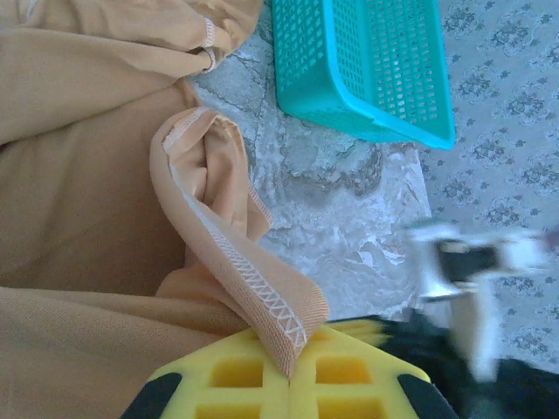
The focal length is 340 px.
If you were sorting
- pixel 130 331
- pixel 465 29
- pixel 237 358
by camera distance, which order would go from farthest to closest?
pixel 465 29 > pixel 130 331 > pixel 237 358

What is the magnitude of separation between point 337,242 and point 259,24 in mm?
267

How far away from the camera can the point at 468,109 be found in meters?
0.594

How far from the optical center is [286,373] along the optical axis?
0.206 feet

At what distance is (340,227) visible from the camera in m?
0.427

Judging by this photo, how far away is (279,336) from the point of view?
6.9 cm

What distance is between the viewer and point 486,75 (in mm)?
568

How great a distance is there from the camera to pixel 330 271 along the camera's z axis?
15.84 inches

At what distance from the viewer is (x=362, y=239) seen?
0.457 meters

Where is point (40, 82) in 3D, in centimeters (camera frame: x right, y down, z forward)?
(-15.5, -8.2, 21.6)

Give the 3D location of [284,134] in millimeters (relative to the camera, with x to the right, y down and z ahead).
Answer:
(1, -84, 382)

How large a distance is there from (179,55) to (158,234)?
5.49 inches

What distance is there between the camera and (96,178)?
0.785ft

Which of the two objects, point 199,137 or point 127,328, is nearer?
point 127,328

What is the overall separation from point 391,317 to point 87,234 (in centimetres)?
39.8

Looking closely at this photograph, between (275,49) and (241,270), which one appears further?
(275,49)

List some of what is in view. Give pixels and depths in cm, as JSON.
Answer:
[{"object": "shirt", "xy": [87, 201], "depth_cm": 23.4}]

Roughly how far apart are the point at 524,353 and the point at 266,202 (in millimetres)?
569
